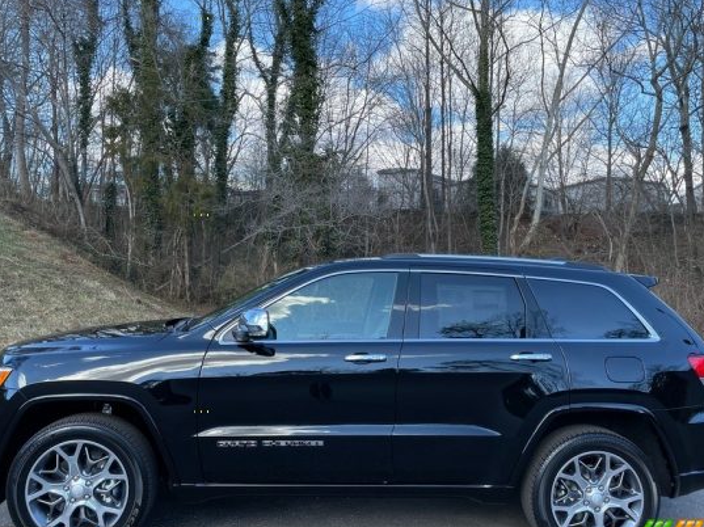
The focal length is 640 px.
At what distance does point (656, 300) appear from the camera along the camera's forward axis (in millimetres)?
4271

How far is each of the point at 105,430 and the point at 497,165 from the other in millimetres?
32063

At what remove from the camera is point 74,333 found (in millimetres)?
4476

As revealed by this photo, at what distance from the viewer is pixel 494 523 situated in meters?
4.37

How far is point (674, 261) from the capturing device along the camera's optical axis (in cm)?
2392

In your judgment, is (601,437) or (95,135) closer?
(601,437)

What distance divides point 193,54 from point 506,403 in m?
22.3

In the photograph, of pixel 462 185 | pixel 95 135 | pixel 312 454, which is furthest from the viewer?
pixel 462 185

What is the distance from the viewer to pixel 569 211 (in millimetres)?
33180

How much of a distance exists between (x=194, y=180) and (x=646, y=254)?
18.1m

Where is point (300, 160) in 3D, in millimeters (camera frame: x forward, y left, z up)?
(22716, 1821, 3665)

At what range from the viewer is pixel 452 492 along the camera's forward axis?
3.97m

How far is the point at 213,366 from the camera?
3913mm

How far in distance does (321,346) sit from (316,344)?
4cm

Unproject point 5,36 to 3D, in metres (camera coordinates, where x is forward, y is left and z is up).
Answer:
(23.57, 12.78, 8.40)

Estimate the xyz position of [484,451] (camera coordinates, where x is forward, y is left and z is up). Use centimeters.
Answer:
(392, -82, -116)

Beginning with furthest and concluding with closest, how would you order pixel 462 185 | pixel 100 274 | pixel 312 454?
pixel 462 185
pixel 100 274
pixel 312 454

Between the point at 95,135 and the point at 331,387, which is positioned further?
the point at 95,135

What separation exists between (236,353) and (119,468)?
98 cm

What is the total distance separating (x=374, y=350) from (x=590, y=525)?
1.70m

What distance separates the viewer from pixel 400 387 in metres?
3.92

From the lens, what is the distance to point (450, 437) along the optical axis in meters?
3.90
